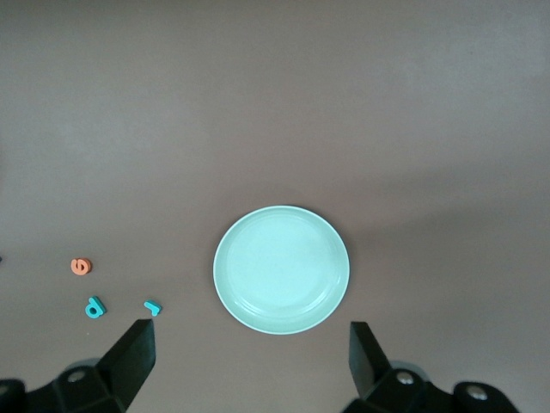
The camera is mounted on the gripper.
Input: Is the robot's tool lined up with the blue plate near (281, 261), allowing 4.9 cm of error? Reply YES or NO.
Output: NO.
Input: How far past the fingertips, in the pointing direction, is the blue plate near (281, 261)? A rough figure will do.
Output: Close to 33 cm.
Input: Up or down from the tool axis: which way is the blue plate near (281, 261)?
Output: Go down.
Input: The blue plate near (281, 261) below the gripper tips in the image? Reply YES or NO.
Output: NO.
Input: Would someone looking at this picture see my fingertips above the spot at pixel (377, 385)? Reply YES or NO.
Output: YES.
